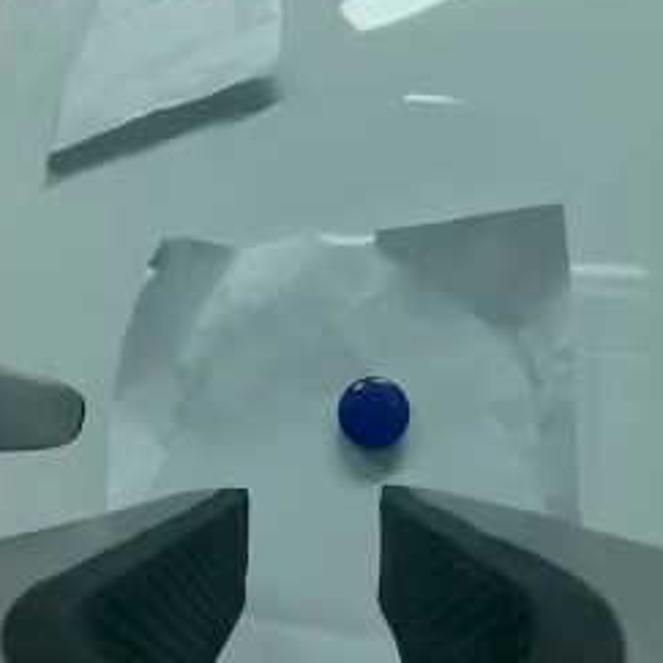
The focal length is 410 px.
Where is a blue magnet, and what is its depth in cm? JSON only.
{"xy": [372, 405], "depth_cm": 16.3}
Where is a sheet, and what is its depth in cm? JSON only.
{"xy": [246, 342], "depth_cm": 19.3}
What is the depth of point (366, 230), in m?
0.20
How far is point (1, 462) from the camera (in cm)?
21.2
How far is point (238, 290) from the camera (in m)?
0.21
